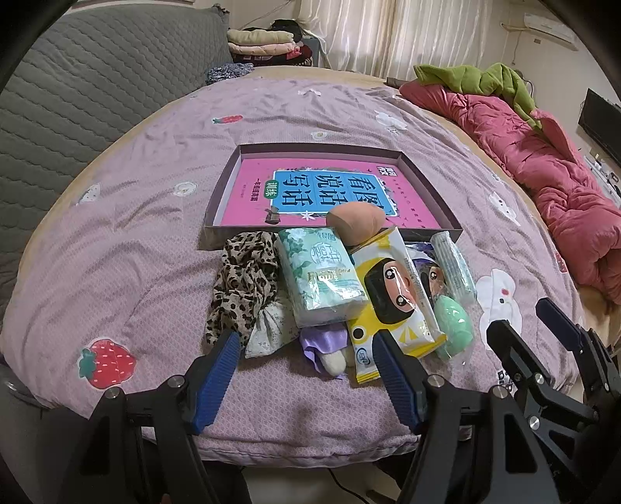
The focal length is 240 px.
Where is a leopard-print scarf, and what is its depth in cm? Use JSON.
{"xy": [243, 279], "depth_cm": 17.7}
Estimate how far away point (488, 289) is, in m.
0.242
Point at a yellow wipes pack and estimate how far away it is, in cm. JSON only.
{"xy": [392, 295], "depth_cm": 17.7}
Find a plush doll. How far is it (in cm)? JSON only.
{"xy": [355, 221], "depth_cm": 19.5}
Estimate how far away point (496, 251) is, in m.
0.293
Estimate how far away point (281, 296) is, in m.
0.187
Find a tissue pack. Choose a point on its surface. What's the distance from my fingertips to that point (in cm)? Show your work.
Where the fingertips would meet: at (307, 333), depth ~ 13.1 cm
Tissue pack: at (318, 271), depth ~ 16.7 cm
Forward = object depth - fingertip depth = 16.7 - 13.1 = 3.6 cm
Right of the fingertips ~ 0.8 cm
Down from the fingertips ~ -3.4 cm
Total distance = sqrt(forward**2 + right**2 + down**2) = sqrt(3.6**2 + 0.8**2 + (-3.4)**2) = 5.0 cm
